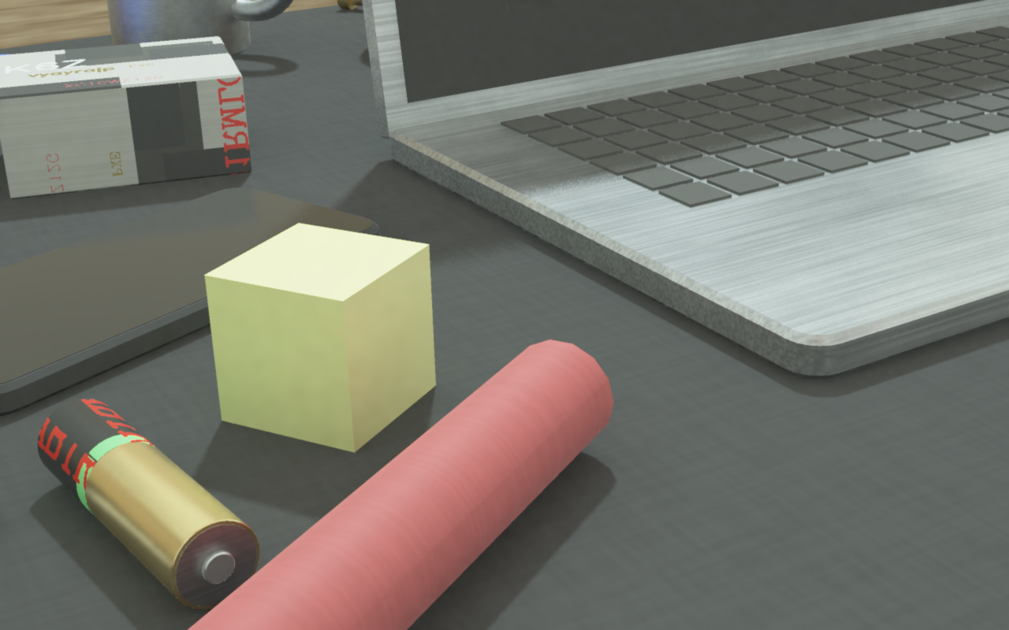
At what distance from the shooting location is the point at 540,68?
1.772 ft

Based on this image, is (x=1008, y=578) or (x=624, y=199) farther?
(x=624, y=199)

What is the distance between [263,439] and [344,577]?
99 millimetres

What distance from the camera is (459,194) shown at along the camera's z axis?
1.566 ft

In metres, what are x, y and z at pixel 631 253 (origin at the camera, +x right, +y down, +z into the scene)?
(0.036, -0.017, 0.398)

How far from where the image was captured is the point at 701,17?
22.61 inches

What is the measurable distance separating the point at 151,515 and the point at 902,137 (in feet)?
1.034

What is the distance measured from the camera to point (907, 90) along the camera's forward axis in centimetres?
54.6

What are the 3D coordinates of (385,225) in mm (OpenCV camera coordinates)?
(-38, -29, 456)

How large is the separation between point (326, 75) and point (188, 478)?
0.387 metres

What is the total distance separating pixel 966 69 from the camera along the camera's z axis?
0.569 metres

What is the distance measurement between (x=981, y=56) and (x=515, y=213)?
0.827ft

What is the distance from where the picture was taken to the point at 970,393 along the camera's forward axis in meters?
0.339

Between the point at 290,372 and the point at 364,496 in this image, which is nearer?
the point at 364,496

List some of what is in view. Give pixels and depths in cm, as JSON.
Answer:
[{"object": "cube", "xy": [322, 334], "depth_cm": 31.1}]

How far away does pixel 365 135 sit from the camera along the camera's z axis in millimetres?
550

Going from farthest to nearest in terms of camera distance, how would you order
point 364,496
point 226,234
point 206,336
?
point 226,234 > point 206,336 > point 364,496

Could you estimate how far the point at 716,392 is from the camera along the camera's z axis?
0.343 meters
